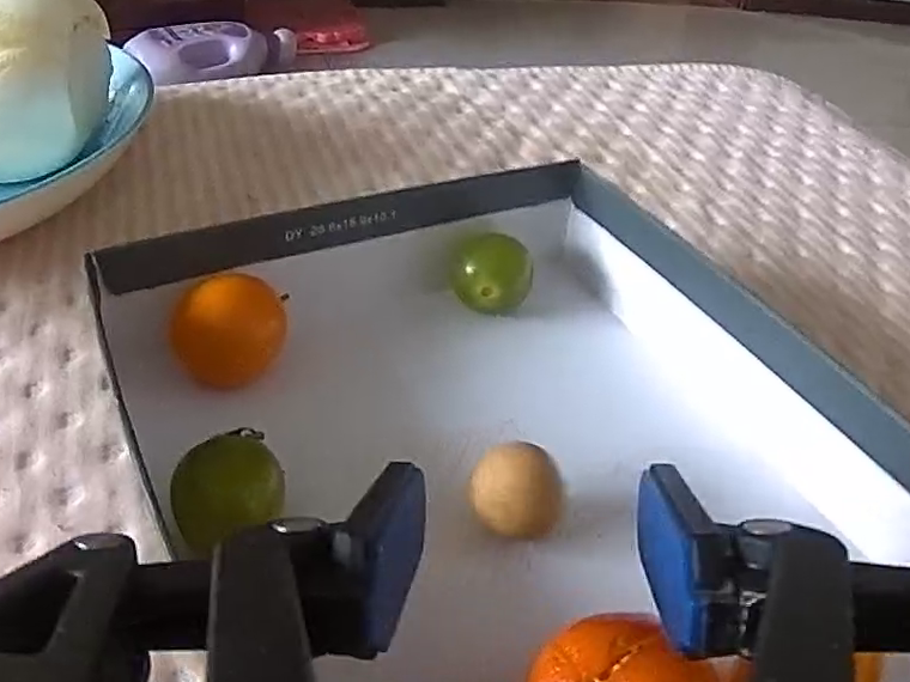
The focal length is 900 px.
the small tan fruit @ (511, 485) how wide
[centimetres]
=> 2.3 centimetres
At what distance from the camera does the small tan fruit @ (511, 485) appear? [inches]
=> 8.5 inches
